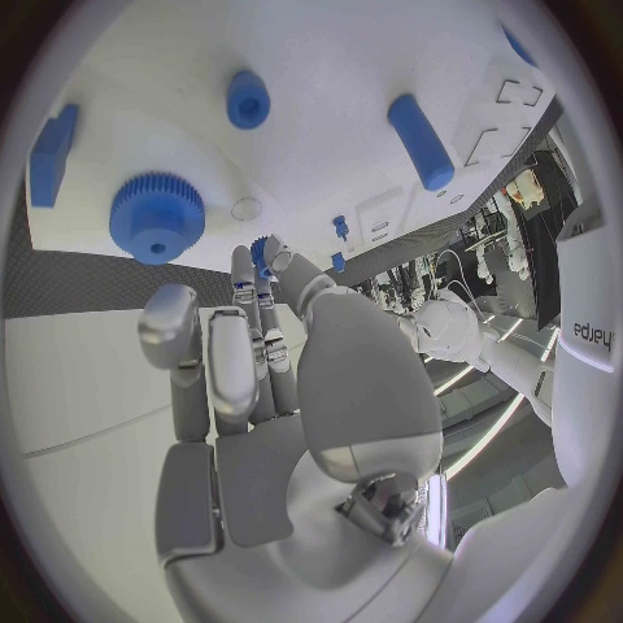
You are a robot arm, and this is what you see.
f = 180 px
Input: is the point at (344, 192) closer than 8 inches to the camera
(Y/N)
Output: Y.
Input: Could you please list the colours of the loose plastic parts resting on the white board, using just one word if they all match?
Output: Blue
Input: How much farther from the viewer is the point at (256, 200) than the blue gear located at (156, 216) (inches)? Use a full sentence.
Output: In this image, the point at (256, 200) is behind the blue gear located at (156, 216) by roughly 2 inches.
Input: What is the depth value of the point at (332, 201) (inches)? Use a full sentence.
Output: Measured from the camera, the point at (332, 201) is 6 inches away.
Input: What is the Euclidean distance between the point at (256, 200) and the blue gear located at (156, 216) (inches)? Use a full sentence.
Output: The estimated distance from the blue gear located at (156, 216) to the point at (256, 200) is 3 inches.
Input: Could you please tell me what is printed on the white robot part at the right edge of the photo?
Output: Dark lettering reading "sharpa", upside down
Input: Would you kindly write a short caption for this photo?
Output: A robotic hand reaches toward blue plastic parts on a white board in a fisheye view.
